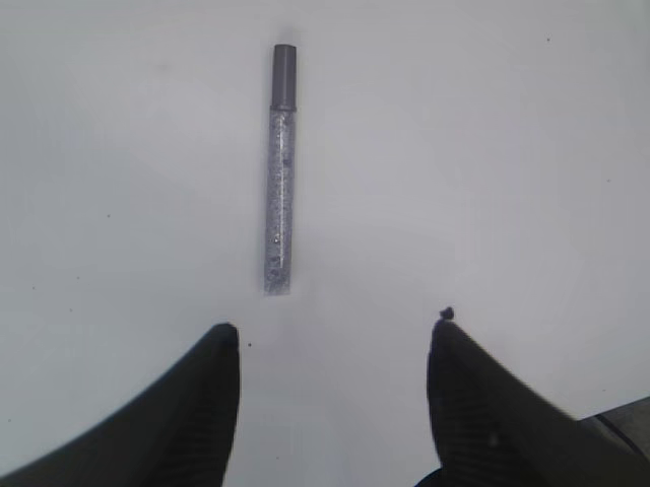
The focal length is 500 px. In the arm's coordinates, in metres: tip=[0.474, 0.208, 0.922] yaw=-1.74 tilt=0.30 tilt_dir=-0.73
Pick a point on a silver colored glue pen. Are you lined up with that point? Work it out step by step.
Silver colored glue pen: pixel (282, 98)
Spot straight below the gripper: (286, 261)
Gap right in the picture ≈ -0.002 m
Gap up in the picture ≈ 0.085 m
Picture right, in the arm's axes = (cos(yaw), sin(yaw)) = (cos(-1.74), sin(-1.74)) = (-0.168, -0.986)
Picture up, in the arm's axes = (-sin(yaw), cos(yaw)) = (0.986, -0.168)
Move = gap right × picture right + gap up × picture up = -0.002 × (-0.168, -0.986) + 0.085 × (0.986, -0.168) = (0.084, -0.012) m
Goal = tip + move = (0.474, 0.208) + (0.084, -0.012) = (0.558, 0.196) m
Length of the move = √(0.084² + (-0.012)²) = 0.085 m
Lined up (within 0.02 m)? 0.085 ≥ 0.02, so no
